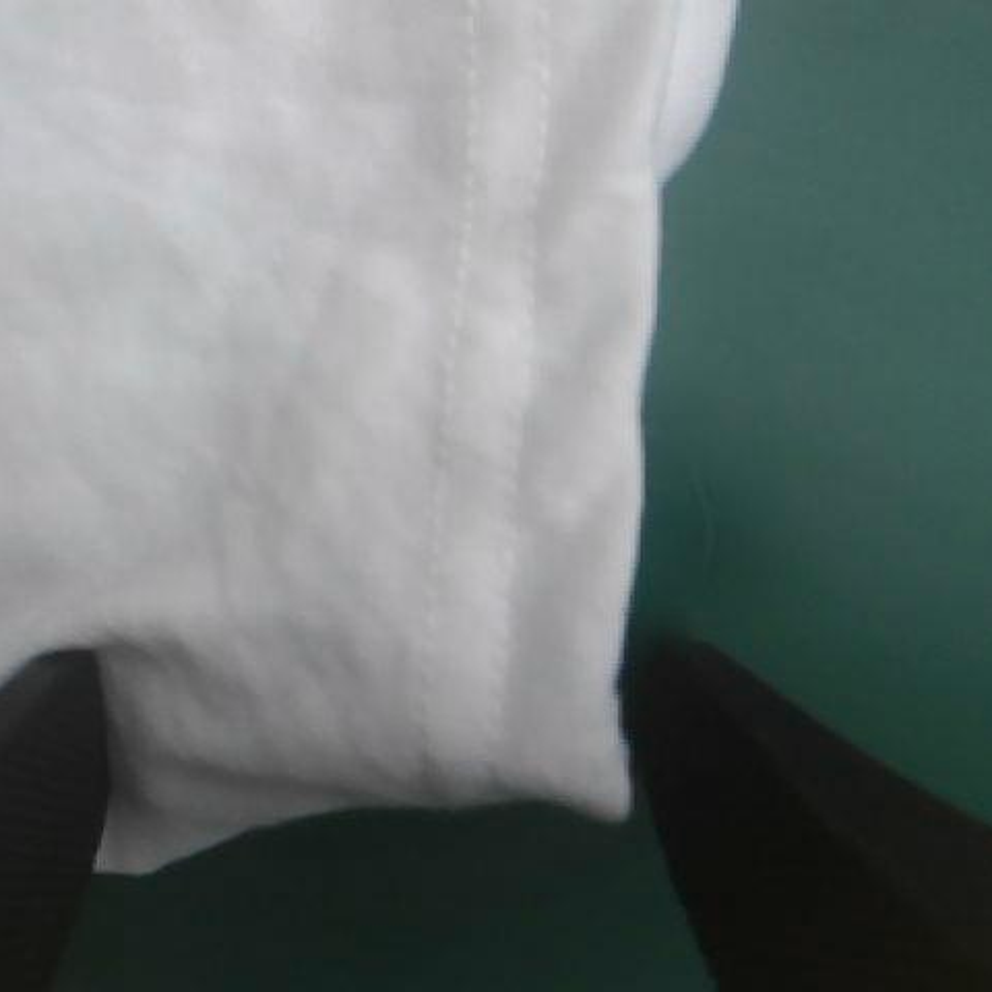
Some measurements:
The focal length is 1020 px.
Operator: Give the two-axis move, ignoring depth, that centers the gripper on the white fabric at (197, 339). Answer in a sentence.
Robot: I'd say 1.9 cm to the left and 4.5 cm up.
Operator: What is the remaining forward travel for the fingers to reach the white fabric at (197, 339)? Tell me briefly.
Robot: Roughly 0.6 cm ahead of the tips.
